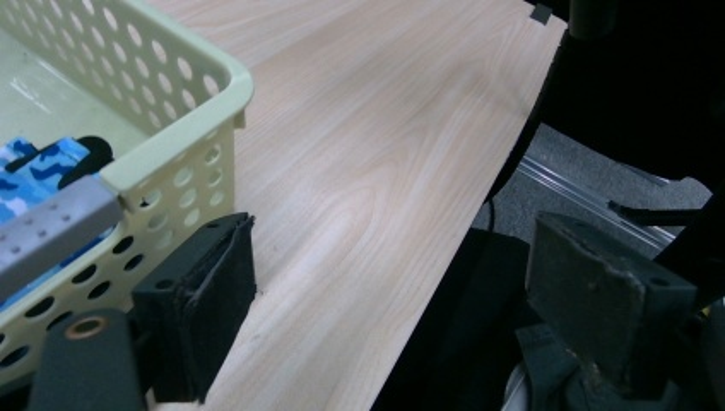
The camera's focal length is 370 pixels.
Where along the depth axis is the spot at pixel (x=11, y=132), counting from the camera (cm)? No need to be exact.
about 20 centimetres
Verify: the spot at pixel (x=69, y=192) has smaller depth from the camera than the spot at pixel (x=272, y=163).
yep
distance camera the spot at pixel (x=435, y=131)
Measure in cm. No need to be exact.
about 28 centimetres
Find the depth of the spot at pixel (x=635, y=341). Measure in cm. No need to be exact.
about 6 centimetres
